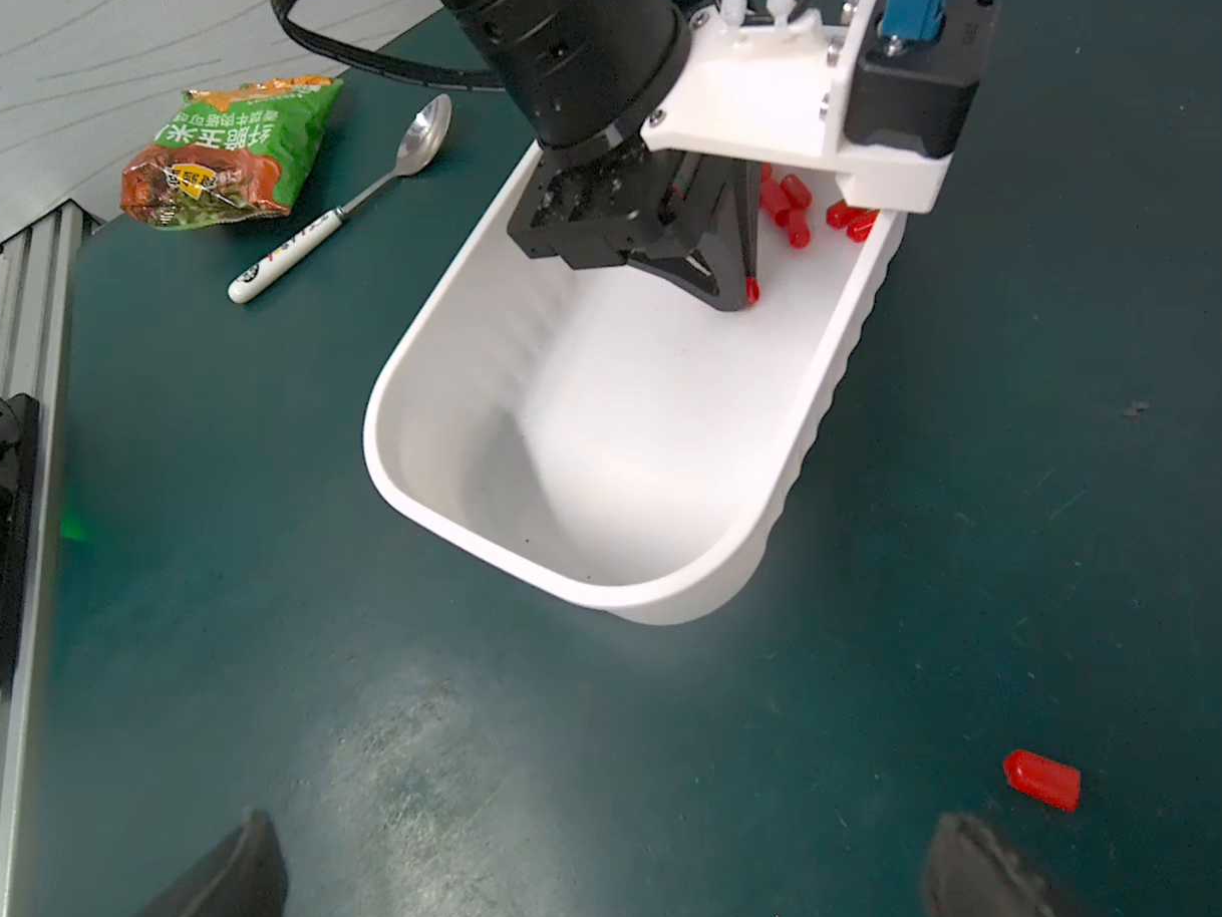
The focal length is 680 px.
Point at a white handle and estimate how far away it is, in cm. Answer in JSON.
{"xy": [287, 255], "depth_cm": 44.5}
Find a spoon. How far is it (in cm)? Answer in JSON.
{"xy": [427, 129], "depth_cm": 45.3}
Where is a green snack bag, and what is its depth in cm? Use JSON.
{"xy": [227, 163], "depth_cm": 45.5}
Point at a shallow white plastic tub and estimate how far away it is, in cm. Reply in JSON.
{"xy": [588, 422], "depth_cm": 32.1}
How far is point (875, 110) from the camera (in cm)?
19.9
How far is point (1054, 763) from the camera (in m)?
0.207
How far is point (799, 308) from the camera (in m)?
0.315
